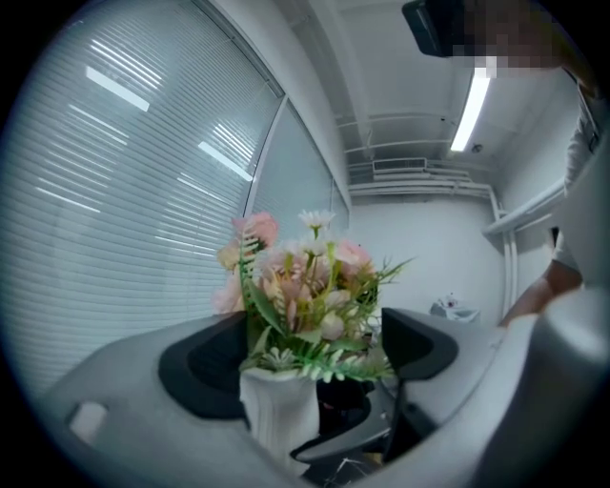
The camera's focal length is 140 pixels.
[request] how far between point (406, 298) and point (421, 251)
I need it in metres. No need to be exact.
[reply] 0.9m
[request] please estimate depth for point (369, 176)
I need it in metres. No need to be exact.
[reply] 2.4m
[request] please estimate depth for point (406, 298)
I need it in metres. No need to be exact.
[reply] 2.0m
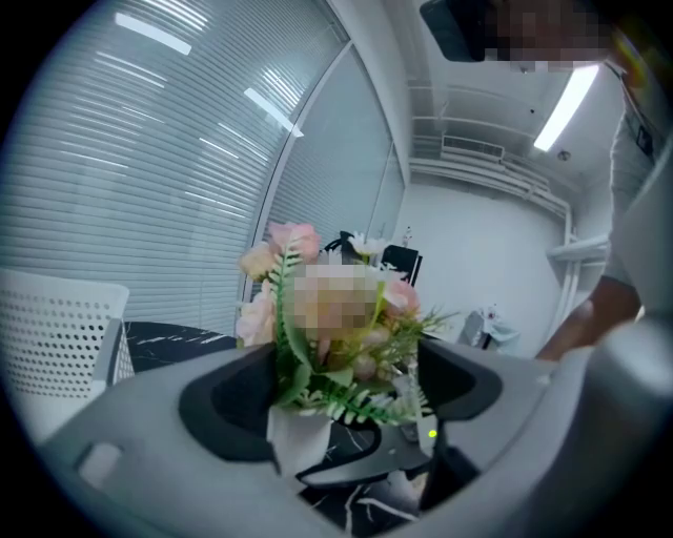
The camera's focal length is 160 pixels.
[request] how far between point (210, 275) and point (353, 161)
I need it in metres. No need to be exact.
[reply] 1.0m
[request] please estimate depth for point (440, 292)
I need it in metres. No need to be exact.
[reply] 2.1m
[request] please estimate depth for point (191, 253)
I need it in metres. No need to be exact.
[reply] 0.4m
